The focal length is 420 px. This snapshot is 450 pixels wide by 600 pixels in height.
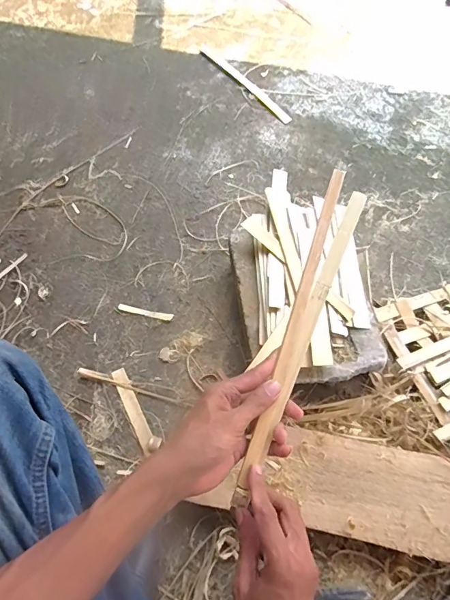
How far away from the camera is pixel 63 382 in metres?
0.71

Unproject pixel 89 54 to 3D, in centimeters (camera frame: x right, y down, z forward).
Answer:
(-34.8, -63.1, 108.1)

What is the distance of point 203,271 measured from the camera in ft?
2.62

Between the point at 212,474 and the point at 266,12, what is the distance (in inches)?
47.61

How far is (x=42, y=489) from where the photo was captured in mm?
348

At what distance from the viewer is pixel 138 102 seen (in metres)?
1.00

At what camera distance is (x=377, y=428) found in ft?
2.10

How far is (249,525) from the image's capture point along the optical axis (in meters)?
0.39

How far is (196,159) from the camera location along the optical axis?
922mm

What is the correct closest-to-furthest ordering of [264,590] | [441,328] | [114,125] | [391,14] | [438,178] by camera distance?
1. [264,590]
2. [441,328]
3. [438,178]
4. [114,125]
5. [391,14]

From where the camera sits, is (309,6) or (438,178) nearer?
(438,178)

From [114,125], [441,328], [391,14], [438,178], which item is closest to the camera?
[441,328]

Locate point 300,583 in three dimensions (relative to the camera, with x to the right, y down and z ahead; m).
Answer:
(0.061, 0.229, 0.338)

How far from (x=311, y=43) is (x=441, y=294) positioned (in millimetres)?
751

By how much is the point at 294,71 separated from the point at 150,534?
1045 mm

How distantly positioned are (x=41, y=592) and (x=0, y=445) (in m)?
0.11

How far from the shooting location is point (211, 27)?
44.08 inches

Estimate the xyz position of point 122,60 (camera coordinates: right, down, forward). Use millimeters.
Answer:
(-262, -613, 1074)

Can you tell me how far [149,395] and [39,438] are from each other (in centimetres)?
35.9

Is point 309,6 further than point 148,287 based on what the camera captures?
Yes

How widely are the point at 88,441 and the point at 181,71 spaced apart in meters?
0.89

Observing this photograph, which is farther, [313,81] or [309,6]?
[309,6]

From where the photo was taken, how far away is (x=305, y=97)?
3.268 feet
